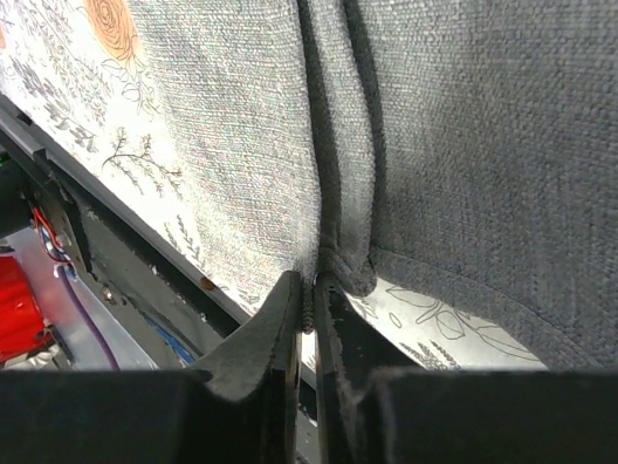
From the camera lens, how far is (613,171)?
0.275 ft

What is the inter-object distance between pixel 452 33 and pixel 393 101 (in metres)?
0.022

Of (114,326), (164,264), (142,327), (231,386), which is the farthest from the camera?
(114,326)

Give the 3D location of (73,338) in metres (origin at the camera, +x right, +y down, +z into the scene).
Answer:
(-0.325, 0.146, 0.700)

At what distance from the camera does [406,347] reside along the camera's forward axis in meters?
0.159

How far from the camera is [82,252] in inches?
15.25

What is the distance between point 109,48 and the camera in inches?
8.45

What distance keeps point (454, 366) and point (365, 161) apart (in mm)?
67

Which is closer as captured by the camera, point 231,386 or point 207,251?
point 231,386

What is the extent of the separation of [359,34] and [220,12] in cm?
4.4

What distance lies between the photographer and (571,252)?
9.7 centimetres

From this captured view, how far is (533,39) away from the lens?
0.273ft

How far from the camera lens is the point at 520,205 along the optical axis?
0.101 meters

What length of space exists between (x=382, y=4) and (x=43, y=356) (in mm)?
1093

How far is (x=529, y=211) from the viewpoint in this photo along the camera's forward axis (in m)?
0.099

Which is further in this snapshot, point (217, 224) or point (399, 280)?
point (217, 224)

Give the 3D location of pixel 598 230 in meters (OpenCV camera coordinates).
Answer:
(0.052, 0.000, 0.090)

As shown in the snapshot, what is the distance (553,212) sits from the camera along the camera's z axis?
9.6 cm

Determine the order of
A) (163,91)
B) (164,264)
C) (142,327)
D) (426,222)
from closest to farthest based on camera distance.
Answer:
(426,222) → (163,91) → (164,264) → (142,327)

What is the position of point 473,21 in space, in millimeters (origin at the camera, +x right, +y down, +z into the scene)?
(29, -38, 89)

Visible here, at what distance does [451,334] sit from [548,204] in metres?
0.057

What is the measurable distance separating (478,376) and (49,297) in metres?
0.751

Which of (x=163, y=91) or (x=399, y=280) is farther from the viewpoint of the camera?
(x=163, y=91)
